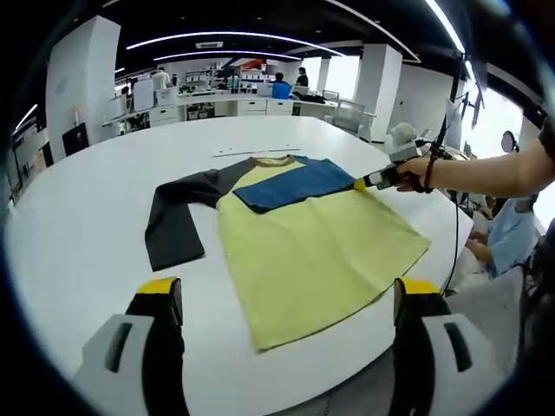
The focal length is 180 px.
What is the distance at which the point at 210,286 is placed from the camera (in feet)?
0.65

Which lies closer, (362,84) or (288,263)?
(288,263)

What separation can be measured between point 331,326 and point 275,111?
102.34 inches

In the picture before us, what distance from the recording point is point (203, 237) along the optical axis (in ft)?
0.85

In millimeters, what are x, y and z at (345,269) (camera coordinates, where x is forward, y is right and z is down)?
(241, 86, 94)

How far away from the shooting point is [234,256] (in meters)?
0.24

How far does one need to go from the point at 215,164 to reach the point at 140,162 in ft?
0.92

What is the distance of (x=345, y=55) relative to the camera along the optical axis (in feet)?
14.14

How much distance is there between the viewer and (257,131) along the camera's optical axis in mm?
738

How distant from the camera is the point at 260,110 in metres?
2.23

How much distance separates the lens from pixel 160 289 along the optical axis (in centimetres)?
7.7

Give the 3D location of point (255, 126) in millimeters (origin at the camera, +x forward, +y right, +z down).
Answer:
(809, -145, -367)

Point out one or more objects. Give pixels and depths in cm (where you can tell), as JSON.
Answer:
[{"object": "yellow shirt", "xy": [303, 247], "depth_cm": 26.7}, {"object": "round white table", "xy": [78, 234]}, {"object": "blue sleeve", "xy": [290, 184], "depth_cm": 39.8}]

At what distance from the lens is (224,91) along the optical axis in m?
4.40

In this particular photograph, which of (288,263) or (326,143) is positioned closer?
(288,263)

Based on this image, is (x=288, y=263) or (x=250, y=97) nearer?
(x=288, y=263)

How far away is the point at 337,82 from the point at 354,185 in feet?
20.37

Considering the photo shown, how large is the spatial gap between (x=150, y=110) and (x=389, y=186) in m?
2.43
